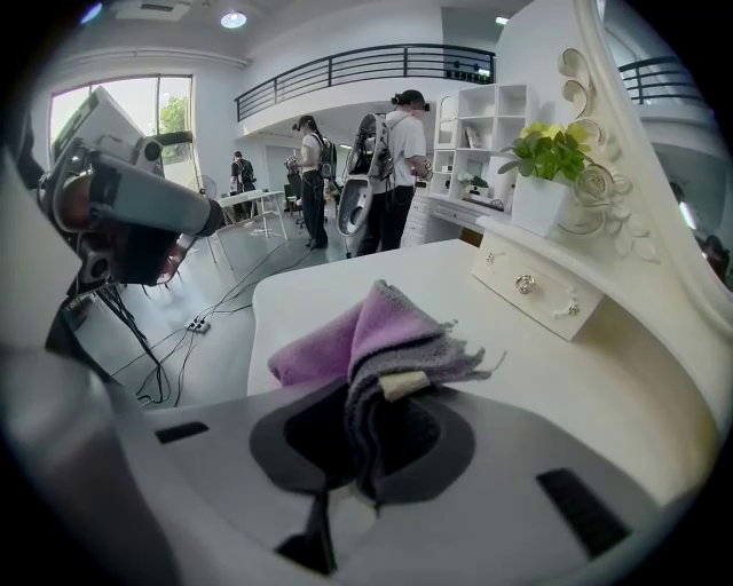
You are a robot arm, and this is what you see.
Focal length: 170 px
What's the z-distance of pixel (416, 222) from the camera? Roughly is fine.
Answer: About 67 in
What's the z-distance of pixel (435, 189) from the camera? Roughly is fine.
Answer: About 71 in
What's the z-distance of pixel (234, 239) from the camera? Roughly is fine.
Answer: About 104 in
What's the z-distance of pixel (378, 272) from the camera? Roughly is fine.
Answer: About 10 in
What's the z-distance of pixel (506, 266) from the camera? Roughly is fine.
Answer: About 7 in
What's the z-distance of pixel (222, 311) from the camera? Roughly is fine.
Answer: About 48 in
